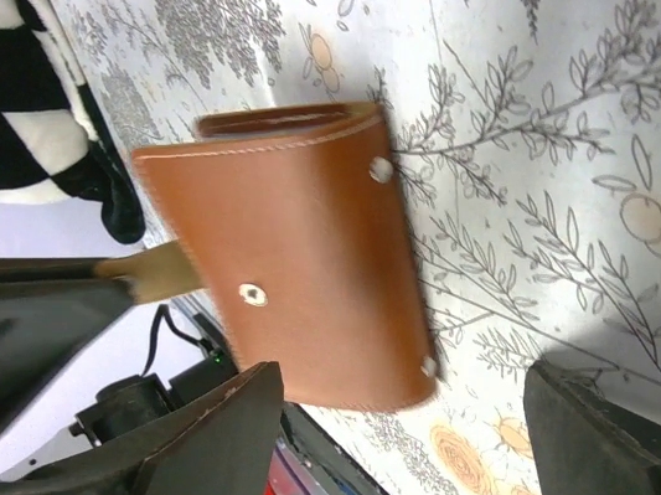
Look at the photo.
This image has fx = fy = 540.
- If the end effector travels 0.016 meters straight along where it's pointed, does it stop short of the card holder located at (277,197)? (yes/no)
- Yes
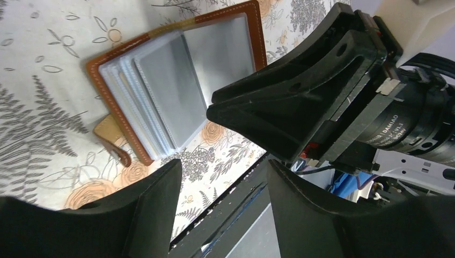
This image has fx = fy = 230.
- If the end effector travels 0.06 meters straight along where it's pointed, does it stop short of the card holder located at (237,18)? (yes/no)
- Yes
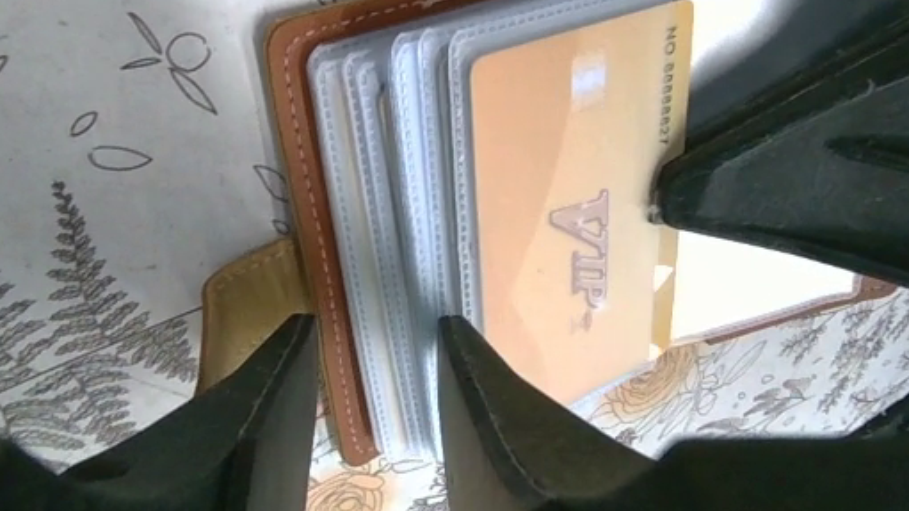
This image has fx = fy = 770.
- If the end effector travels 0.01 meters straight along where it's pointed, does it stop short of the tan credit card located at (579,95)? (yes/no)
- Yes
